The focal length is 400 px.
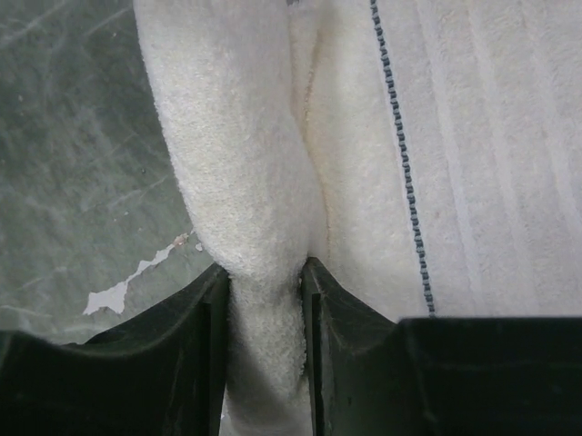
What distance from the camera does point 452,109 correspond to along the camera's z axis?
13.5 cm

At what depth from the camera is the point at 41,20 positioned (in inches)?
9.79

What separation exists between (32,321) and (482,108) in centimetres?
27.5

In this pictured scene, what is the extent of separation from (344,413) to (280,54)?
0.121 metres

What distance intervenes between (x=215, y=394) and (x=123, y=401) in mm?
52

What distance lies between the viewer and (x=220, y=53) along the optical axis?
12.6 centimetres

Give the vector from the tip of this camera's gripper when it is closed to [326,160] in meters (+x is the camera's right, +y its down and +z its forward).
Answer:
(0.022, -0.040, 0.003)

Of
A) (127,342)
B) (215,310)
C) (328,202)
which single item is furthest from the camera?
(328,202)

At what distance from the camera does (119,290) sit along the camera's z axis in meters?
0.215

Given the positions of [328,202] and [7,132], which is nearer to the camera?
[328,202]

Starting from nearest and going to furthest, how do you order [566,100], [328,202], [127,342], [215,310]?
[127,342] → [215,310] → [566,100] → [328,202]

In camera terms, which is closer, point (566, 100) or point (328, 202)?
point (566, 100)

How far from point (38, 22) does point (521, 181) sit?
29.1 centimetres

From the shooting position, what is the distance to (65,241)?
0.770 ft

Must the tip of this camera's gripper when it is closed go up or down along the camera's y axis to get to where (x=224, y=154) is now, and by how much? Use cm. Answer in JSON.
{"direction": "up", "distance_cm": 3.8}

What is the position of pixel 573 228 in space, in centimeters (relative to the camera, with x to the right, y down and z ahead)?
(8.9, 0.3, 12.5)

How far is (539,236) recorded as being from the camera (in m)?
0.129

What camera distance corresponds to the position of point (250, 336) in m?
0.123

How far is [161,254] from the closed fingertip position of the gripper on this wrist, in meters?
0.080

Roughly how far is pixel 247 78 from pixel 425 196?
73 mm

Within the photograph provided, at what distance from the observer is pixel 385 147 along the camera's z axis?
0.145 meters

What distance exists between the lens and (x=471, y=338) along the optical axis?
0.109ft

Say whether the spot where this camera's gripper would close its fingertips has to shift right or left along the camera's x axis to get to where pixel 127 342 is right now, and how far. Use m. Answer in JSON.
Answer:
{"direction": "left", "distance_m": 0.020}

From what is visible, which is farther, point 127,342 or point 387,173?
point 387,173

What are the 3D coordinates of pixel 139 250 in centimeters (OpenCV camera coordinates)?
(-8.1, 1.7, 20.9)

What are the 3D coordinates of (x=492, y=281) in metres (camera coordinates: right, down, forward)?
(0.068, 0.021, 0.134)

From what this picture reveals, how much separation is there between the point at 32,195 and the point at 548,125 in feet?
0.910
